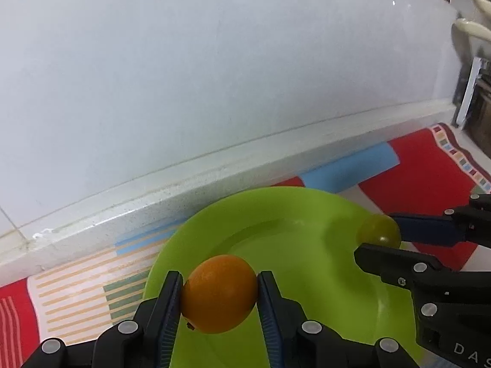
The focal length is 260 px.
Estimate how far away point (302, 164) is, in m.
0.258
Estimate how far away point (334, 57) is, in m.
0.201
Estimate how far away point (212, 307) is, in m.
0.094
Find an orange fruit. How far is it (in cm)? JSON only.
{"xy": [219, 294], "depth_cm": 9.5}
